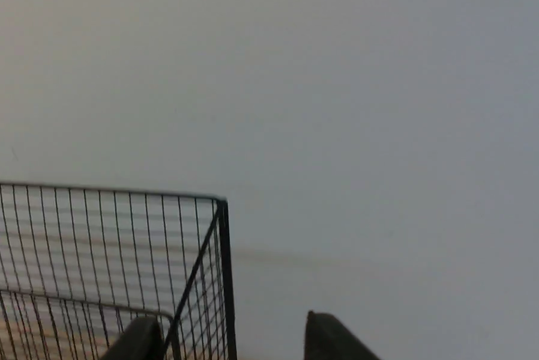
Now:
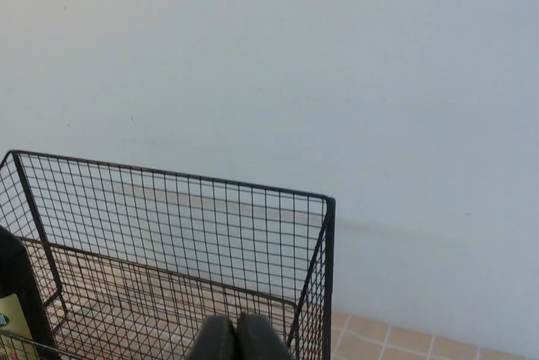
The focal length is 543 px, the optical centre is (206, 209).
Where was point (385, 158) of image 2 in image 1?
[292, 163]
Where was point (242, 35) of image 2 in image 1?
[124, 28]
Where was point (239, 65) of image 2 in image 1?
[124, 64]
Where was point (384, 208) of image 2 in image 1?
[297, 225]
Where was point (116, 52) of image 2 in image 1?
out of view
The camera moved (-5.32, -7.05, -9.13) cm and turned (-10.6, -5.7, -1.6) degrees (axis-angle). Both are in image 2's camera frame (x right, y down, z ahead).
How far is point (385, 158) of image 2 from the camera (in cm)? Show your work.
Match in image 1: (292, 163)
Lens distortion: small
Corrected for the turn = (292, 163) rotated by (10.6, 5.7, 1.6) degrees = (355, 60)
Parallax in y = 60 - 158 = -98 px
Pixels from centre = 60 - 209 = -149 px
Depth = (focal length * move down - pixels from centre * move ahead) / parallax = (543 * (-7.05) - (-149) * (-9.13)) / (-98) = (-3828.15 - 1360.37) / (-98) = -5188.52 / (-98) = 52.9 cm
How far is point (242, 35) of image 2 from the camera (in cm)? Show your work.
Match in image 1: (124, 28)
Lens distortion: small
Corrected for the turn = (124, 28) rotated by (10.6, 5.7, 1.6) degrees = (181, -92)
Parallax in y = -92 - 35 = -127 px
Pixels from centre = -92 - 209 = -301 px
Depth = (focal length * move down - pixels from centre * move ahead) / parallax = (543 * (-7.05) - (-301) * (-9.13)) / (-127) = (-3828.15 - 2748.13) / (-127) = -6576.28 / (-127) = 51.8 cm
